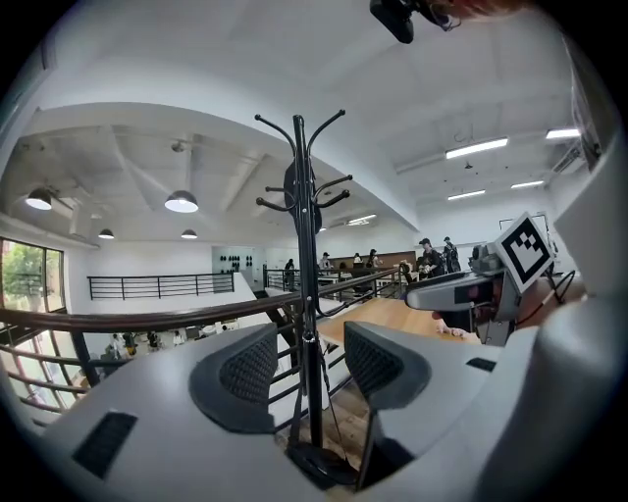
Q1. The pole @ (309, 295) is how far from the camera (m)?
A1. around 0.38 metres

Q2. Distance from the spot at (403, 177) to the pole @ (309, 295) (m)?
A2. around 4.56 metres

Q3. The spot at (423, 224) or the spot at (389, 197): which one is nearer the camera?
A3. the spot at (389, 197)

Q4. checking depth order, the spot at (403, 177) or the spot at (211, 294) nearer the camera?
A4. the spot at (403, 177)

